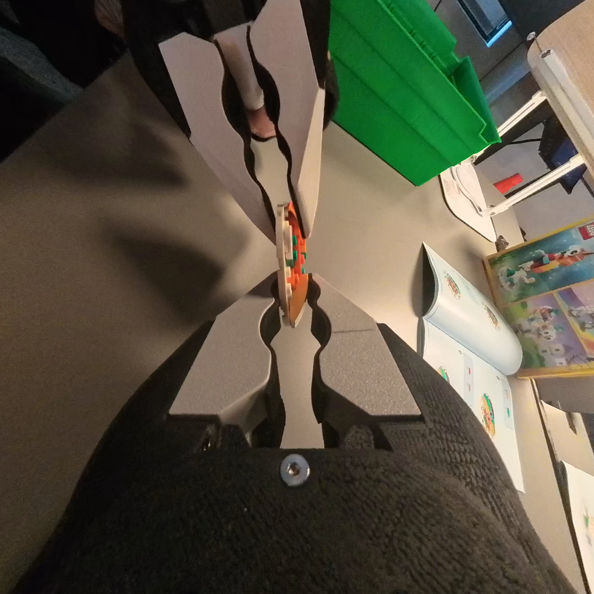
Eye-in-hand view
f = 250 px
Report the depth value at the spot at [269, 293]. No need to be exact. Roughly 11 cm from the viewpoint.
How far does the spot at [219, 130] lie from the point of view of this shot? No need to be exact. Close to 12 cm.
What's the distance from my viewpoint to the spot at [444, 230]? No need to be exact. About 38 cm.
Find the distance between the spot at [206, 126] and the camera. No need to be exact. I'd estimate 12 cm.
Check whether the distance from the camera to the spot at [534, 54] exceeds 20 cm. Yes.
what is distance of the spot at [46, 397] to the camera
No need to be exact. Estimated at 11 cm.
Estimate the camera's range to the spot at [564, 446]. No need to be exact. 36 cm, roughly.
